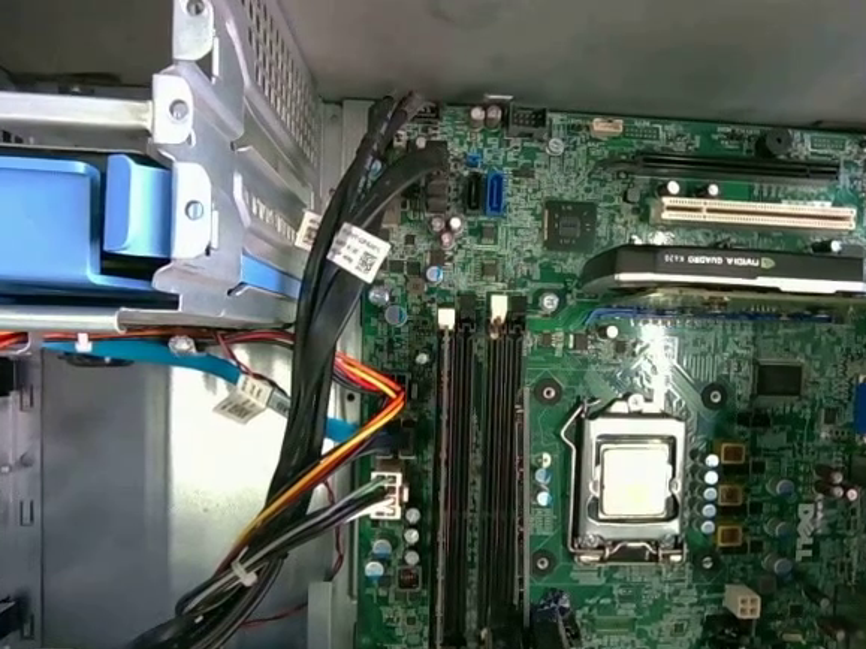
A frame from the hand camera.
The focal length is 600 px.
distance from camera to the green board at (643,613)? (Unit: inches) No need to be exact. 10 in
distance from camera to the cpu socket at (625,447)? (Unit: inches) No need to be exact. 10 in
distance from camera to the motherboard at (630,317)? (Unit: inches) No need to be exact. 10 in
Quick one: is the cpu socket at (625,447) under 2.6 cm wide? No
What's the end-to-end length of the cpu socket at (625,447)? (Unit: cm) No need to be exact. 7 cm
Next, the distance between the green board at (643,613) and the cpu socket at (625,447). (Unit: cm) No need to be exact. 8 cm
